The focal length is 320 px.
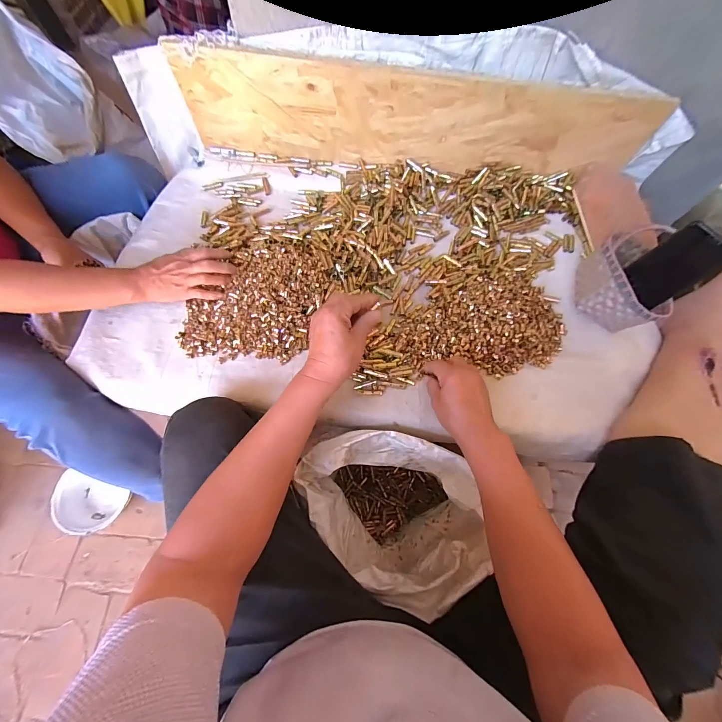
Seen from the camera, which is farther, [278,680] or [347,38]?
[347,38]

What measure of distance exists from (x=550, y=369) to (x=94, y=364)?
0.745 m

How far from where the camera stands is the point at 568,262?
0.636 m

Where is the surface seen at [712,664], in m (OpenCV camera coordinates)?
(0.366, 0.316, 0.337)

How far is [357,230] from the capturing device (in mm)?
647

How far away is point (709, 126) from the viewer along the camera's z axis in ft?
1.989

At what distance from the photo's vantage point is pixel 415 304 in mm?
590

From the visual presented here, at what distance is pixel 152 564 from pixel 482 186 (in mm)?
822

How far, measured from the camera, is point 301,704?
24.5 cm

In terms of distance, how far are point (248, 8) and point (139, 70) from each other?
0.858ft

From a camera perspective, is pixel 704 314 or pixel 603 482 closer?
pixel 603 482

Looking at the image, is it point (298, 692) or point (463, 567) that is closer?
point (298, 692)

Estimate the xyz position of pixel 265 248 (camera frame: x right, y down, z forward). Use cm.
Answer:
(-17.7, -20.7, 59.8)

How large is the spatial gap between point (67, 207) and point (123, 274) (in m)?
0.155

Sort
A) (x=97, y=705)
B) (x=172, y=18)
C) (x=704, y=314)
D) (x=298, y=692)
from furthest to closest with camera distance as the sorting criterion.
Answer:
(x=172, y=18) → (x=704, y=314) → (x=298, y=692) → (x=97, y=705)

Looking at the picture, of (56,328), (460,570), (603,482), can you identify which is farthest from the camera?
(56,328)

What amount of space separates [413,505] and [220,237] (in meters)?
0.744

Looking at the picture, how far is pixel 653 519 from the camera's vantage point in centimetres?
37.0

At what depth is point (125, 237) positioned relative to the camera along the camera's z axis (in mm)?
679

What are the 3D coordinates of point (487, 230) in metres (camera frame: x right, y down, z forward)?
(0.261, -0.270, 0.669)

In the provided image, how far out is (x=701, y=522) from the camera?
359mm

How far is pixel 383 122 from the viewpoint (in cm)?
64.3

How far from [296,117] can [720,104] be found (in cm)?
77.3
